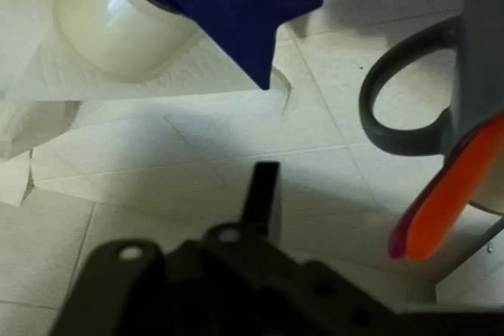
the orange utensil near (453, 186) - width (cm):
1.2
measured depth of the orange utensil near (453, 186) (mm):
171
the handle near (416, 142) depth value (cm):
21.6
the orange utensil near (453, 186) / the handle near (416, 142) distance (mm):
47
